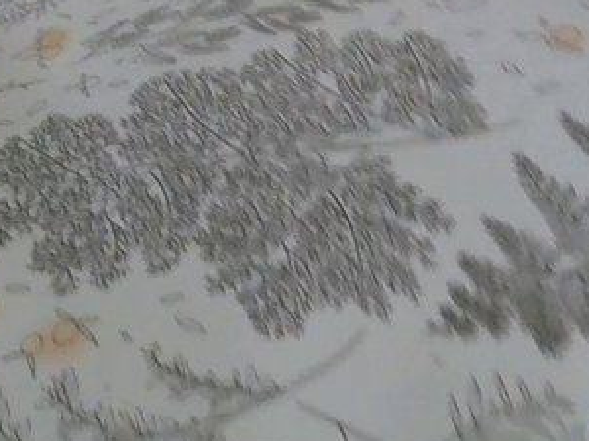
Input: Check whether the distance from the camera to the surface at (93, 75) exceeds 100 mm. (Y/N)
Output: Y
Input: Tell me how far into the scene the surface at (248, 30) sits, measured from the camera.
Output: 252 mm
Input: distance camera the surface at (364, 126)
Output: 214 mm
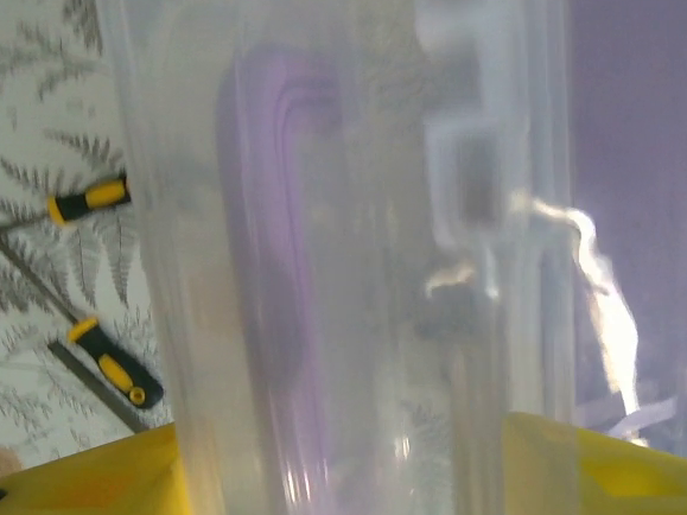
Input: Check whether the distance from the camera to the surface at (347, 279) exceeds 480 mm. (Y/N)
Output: N
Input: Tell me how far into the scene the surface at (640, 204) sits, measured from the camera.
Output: 244 mm
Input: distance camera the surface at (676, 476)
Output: 64 mm
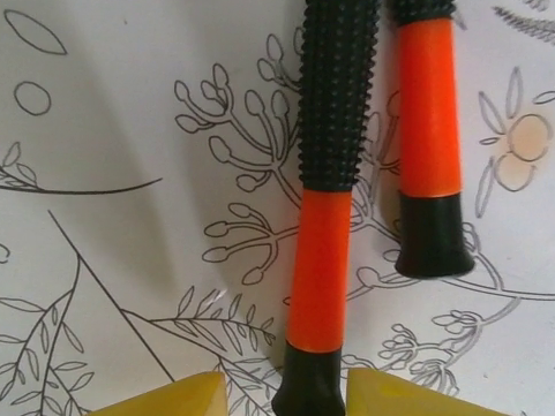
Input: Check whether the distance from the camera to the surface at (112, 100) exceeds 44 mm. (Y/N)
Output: Y
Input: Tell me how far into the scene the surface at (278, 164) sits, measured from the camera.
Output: 92 mm
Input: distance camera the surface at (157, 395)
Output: 78 mm
